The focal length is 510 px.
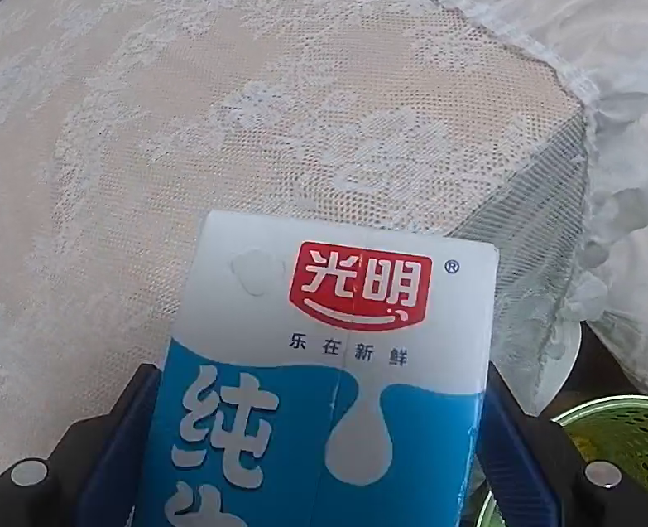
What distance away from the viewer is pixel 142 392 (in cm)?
9.5

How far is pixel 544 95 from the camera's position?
0.535 feet

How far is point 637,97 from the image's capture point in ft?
0.516

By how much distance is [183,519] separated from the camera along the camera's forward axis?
0.278ft

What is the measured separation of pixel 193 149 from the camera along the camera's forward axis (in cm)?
17.7

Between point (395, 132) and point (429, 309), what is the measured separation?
89 millimetres

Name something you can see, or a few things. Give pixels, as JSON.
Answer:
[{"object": "green mesh trash basket", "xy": [646, 447]}]

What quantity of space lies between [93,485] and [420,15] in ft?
0.616

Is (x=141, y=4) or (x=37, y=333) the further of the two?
(x=141, y=4)

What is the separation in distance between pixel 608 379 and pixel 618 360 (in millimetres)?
61

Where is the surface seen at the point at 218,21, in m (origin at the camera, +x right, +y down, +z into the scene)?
(-0.044, -0.102, 0.195)

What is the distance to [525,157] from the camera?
0.158 metres

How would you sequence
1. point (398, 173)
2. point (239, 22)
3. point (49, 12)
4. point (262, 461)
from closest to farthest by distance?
point (262, 461) < point (398, 173) < point (239, 22) < point (49, 12)

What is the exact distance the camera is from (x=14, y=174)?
0.188 meters

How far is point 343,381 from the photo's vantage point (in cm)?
9.1

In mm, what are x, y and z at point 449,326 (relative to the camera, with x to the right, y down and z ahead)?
(24, 12, 93)

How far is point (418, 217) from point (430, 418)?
0.269 feet

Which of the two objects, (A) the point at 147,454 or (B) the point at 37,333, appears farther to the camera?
(B) the point at 37,333
